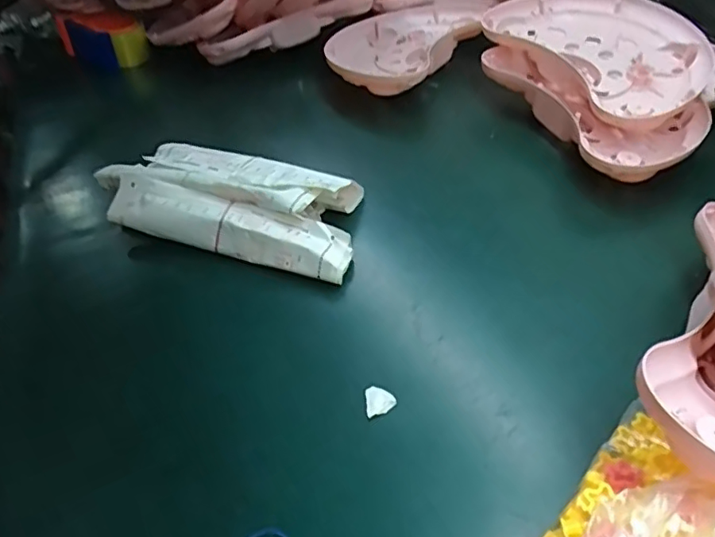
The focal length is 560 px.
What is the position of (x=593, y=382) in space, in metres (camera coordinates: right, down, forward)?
(0.207, 0.100, 0.489)

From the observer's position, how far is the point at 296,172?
67.4 centimetres

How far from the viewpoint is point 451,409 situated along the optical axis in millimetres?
484

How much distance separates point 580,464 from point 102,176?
0.604 metres

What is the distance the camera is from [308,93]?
958mm

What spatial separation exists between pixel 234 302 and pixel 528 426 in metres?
0.322

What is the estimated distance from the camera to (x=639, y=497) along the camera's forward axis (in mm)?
358

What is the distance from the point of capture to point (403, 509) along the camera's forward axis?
0.429m

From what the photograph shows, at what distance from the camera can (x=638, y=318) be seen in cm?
54.1

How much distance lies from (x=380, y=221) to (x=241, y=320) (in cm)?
20.6

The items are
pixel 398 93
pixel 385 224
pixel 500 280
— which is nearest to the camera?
pixel 500 280

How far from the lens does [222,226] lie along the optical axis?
0.626 m

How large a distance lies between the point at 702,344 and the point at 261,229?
17.01 inches

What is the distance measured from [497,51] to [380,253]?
447 millimetres

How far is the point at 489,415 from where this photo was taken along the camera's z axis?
18.78 inches

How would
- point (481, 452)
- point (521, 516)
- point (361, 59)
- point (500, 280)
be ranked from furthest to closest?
point (361, 59) → point (500, 280) → point (481, 452) → point (521, 516)

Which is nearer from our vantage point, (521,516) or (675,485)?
(675,485)

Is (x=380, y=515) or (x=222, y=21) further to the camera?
(x=222, y=21)

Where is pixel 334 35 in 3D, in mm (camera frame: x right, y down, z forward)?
(-40, -401, 961)

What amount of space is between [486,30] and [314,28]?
345 mm

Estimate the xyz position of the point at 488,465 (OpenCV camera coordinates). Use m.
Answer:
(0.105, 0.158, 0.446)

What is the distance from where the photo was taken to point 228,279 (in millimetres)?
619

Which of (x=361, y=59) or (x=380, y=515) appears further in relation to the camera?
(x=361, y=59)
